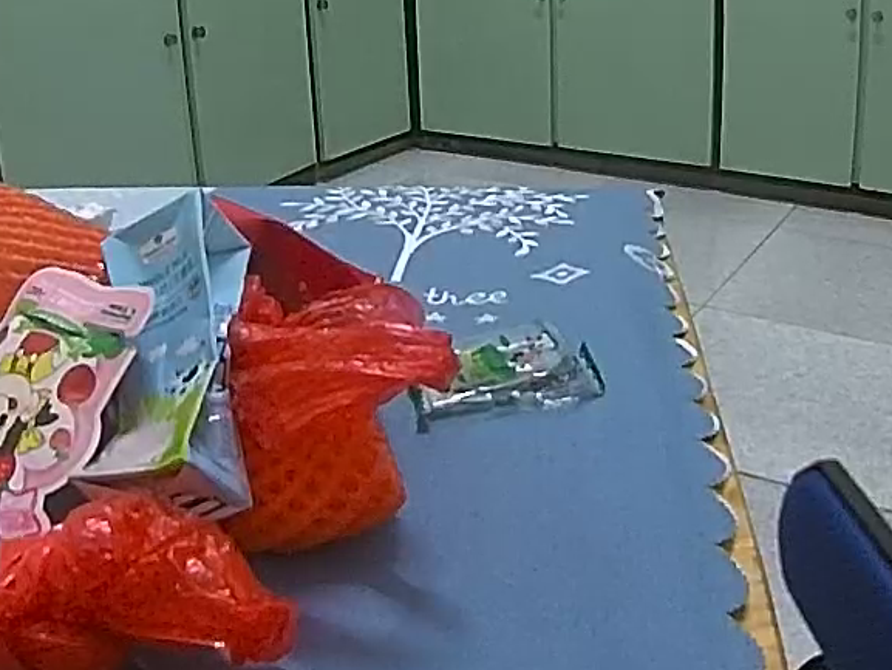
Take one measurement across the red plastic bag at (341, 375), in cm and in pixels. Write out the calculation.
True size ≈ 8.5 cm
Opposite edges: (340, 536), (342, 287)
Apparent size = sqrt((342 - 340)^2 + (536 - 287)^2) = 249 px
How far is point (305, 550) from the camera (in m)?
0.32
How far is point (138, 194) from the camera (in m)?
0.73
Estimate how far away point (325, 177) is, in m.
2.56
